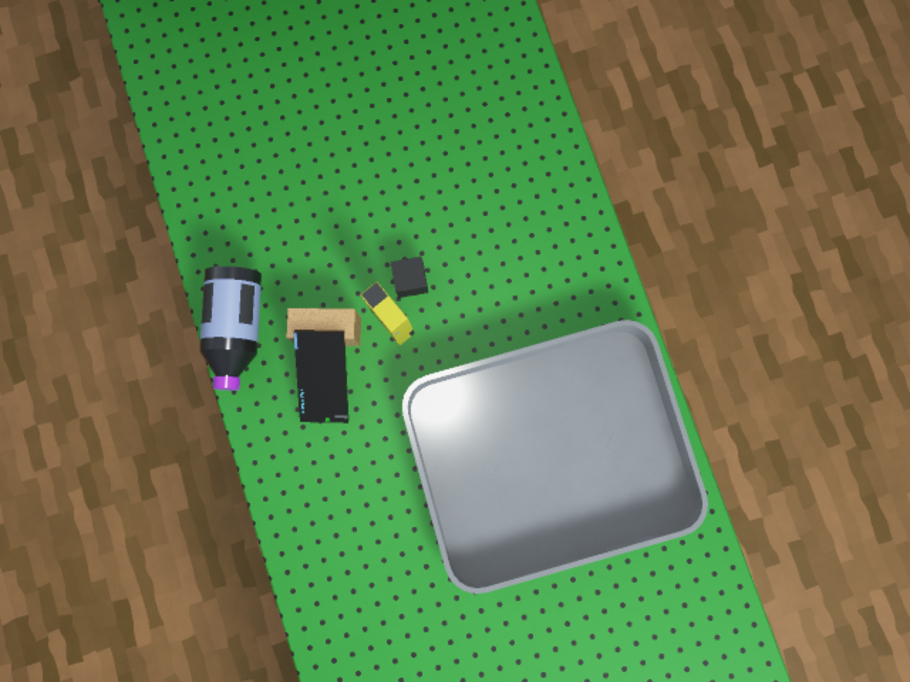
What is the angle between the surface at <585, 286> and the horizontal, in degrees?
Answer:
0
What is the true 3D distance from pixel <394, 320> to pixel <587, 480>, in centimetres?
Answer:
29
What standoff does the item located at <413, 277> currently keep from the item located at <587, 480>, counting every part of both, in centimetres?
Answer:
10
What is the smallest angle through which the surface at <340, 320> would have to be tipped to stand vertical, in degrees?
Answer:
90
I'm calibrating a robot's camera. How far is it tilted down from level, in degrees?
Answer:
81
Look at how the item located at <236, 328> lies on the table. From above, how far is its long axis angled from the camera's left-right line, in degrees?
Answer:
89
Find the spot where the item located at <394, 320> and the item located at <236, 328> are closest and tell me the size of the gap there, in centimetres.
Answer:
13
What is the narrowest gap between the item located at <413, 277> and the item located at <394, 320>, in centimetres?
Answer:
1
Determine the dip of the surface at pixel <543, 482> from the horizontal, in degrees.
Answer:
0
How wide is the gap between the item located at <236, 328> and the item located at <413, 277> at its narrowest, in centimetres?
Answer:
15
